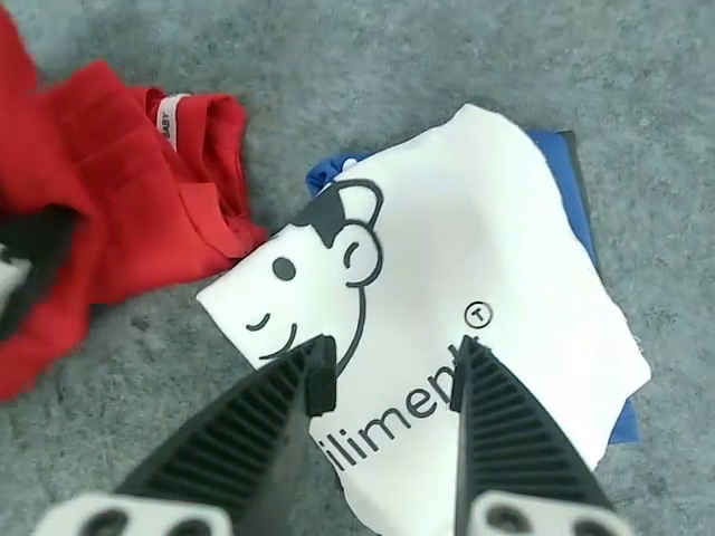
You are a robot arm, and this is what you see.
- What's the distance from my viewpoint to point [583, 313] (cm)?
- 21.4 centimetres
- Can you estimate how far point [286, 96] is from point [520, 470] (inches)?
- 9.4 inches
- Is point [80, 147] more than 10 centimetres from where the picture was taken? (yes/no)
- Yes
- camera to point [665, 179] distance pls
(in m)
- 0.317 metres
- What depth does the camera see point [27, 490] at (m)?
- 0.236 metres
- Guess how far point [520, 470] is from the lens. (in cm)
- 8.5 centimetres
